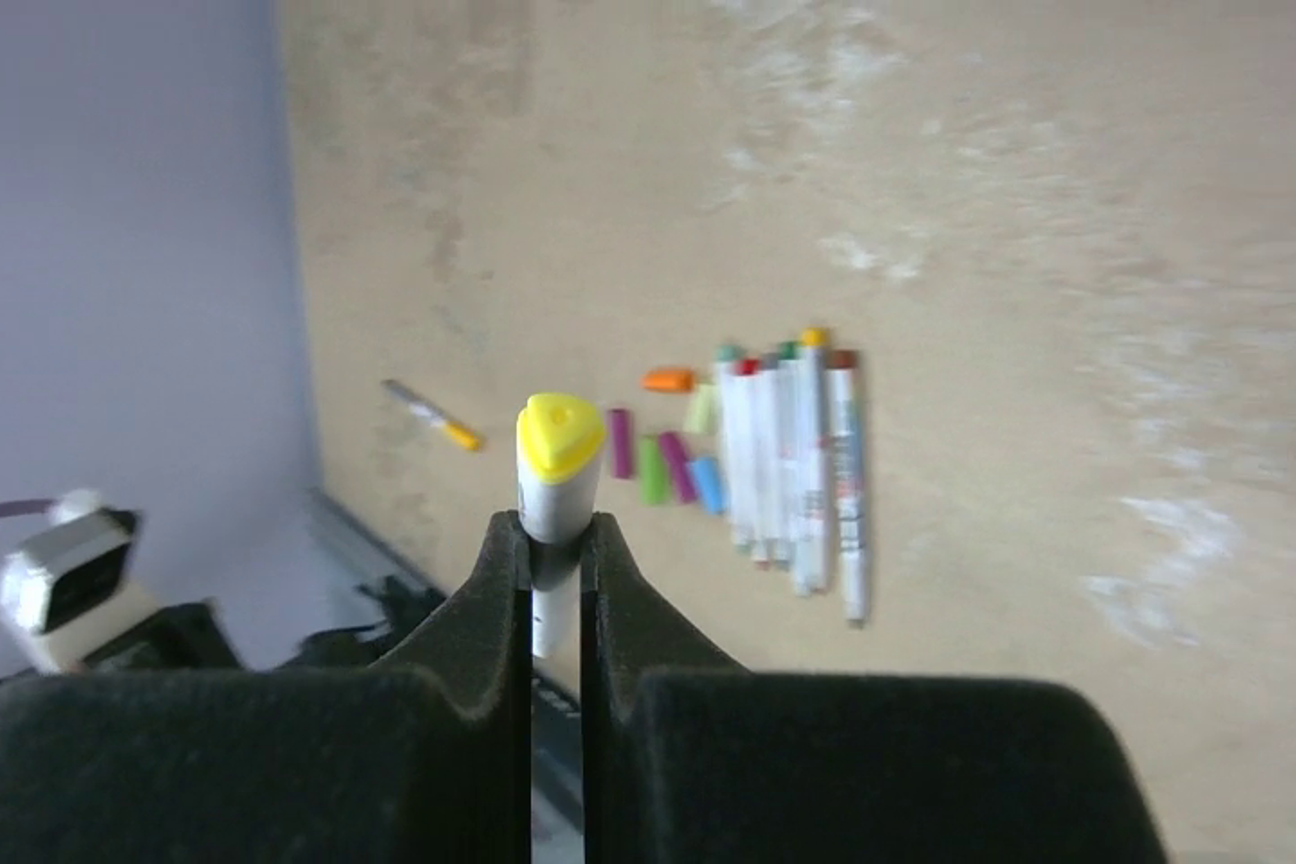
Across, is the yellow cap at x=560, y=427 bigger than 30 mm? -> no
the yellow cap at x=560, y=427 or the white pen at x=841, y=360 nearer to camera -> yellow cap
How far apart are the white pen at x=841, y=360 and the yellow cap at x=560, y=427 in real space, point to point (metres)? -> 0.261
